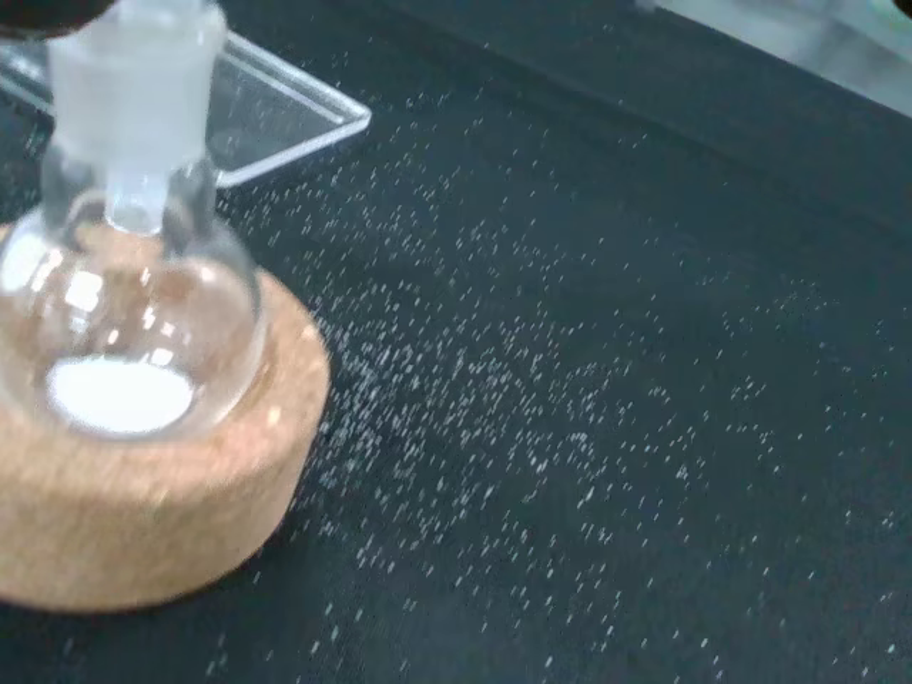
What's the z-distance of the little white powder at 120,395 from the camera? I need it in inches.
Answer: 5.9 in.
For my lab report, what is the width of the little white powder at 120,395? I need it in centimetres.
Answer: 1.3 cm.
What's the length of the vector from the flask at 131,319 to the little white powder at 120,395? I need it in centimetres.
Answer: 1.3 cm.
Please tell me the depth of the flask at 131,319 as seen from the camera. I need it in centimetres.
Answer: 15.1 cm.
